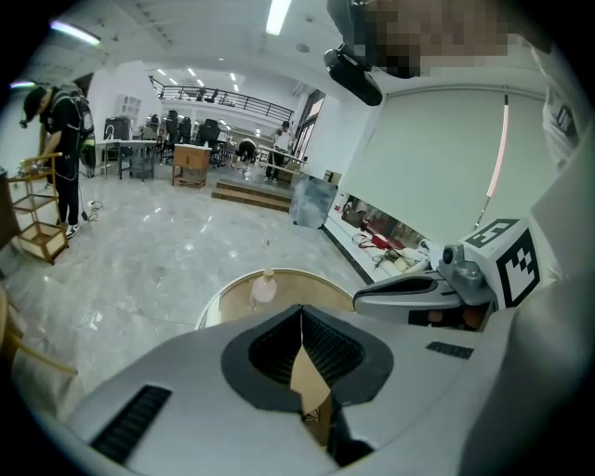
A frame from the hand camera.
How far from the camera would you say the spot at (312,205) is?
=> 7.1 feet.
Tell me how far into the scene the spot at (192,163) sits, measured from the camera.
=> 6.3 feet.
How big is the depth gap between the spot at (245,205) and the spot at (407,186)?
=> 3.1 feet.
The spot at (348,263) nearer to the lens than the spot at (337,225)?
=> Yes.
